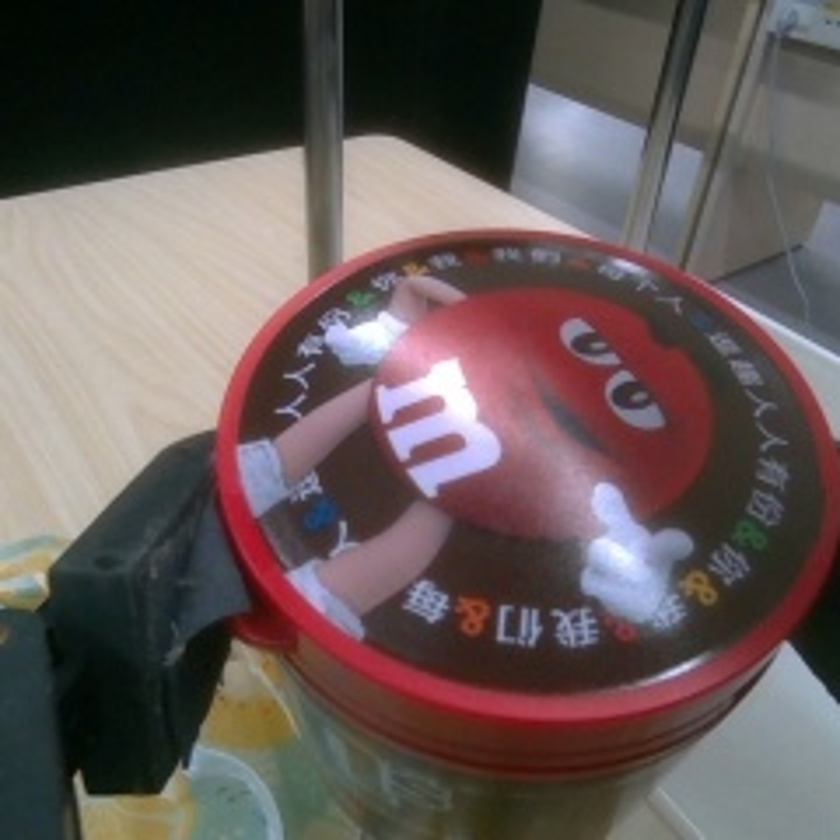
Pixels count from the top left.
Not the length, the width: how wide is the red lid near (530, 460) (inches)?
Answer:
Roughly 2.5 in.
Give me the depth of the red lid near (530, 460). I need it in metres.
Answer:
Roughly 0.079 m.
